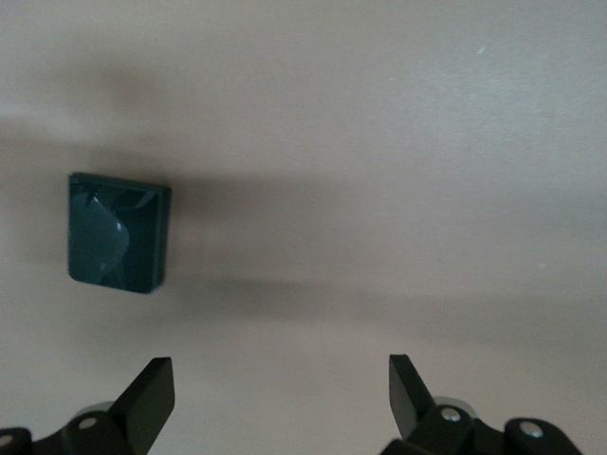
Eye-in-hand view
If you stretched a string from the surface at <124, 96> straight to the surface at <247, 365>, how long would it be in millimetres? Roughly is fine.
My estimate is 224mm.
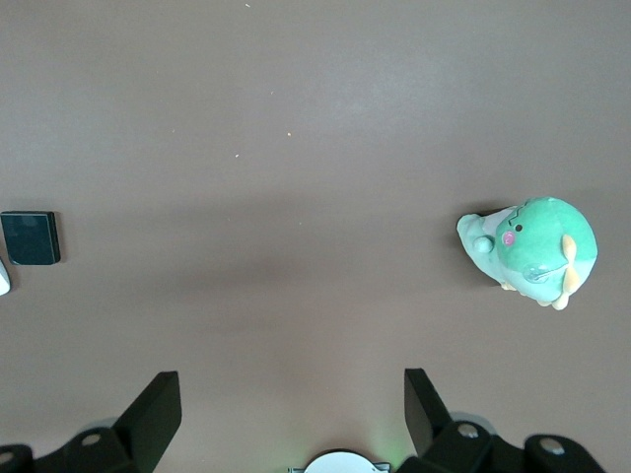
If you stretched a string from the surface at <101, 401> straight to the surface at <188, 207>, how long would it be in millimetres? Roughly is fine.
My estimate is 399mm.
